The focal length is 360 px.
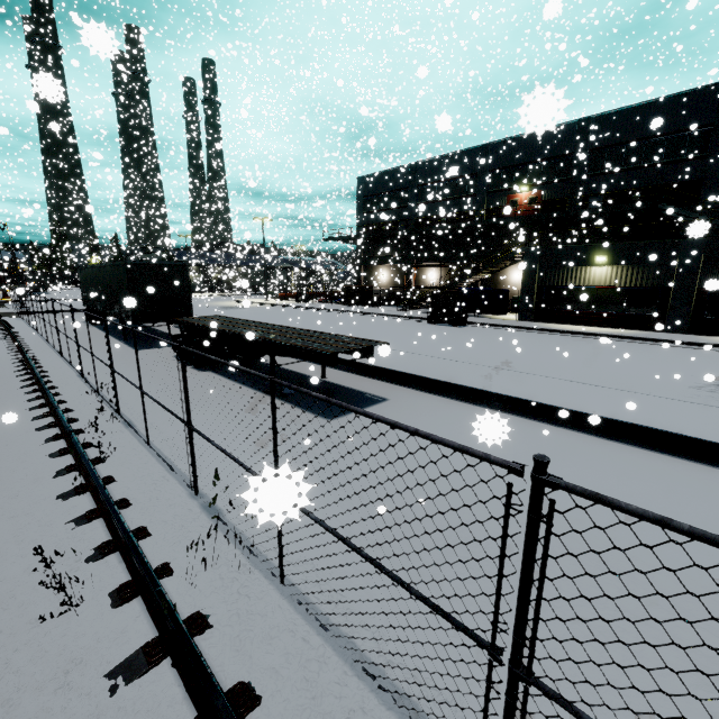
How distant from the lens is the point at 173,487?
4.96m

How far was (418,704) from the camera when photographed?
2473 mm

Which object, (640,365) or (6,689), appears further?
(640,365)

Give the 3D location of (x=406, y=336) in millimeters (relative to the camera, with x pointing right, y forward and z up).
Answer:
(2549, 19656, 1259)

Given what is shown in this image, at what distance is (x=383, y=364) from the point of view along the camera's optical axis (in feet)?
39.3

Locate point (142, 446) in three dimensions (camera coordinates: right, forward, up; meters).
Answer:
(-3.75, 6.20, -1.50)

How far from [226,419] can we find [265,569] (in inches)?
187

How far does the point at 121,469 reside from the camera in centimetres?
534

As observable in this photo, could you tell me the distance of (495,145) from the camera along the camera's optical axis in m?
32.4

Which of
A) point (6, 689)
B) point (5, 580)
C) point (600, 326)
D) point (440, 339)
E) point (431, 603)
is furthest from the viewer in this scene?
point (600, 326)

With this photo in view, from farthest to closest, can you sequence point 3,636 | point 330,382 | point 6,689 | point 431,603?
point 330,382 > point 3,636 > point 6,689 > point 431,603

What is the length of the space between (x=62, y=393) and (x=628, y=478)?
480 inches

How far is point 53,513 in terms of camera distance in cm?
438

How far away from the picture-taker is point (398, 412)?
29.3 feet

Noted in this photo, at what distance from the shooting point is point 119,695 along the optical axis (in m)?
2.47

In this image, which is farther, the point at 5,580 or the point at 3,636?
the point at 5,580

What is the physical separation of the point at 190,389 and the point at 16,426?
4088mm

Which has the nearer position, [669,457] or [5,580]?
[5,580]

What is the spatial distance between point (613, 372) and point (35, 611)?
14.7m

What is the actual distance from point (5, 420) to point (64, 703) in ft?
13.3

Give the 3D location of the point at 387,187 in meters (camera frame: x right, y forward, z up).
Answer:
(3.17, 41.41, 19.86)

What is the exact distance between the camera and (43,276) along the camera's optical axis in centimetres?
6112

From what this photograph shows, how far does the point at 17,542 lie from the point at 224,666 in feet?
9.90
